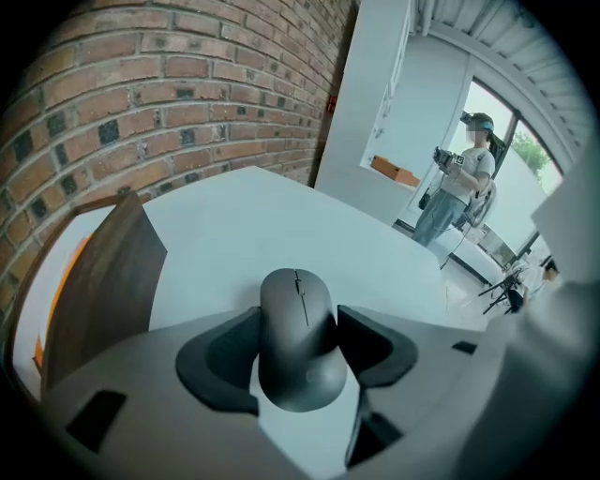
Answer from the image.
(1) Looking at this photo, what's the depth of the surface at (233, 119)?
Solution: About 320 millimeters
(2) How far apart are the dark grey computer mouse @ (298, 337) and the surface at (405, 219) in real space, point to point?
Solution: About 2433 millimeters
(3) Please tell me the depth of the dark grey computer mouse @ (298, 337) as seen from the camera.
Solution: About 77 millimeters
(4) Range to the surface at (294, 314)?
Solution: About 87 millimeters
